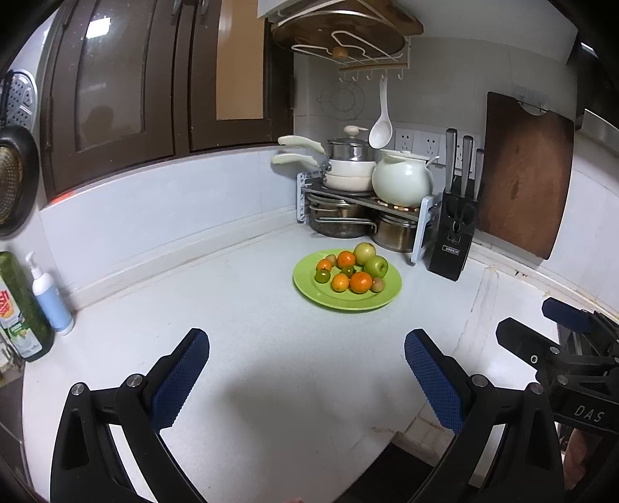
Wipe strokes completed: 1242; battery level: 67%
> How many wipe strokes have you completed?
1242 wipe strokes
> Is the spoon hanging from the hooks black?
No, the hanging spoon is white.
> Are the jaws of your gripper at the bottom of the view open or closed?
They are open.
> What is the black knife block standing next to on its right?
The knife block is next to a dark brown wooden cutting board.
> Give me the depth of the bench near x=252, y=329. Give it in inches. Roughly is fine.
Around 15 in.
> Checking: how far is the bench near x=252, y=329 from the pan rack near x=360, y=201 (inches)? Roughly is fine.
Around 16 in.
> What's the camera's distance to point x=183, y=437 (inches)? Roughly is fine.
Around 8 in.
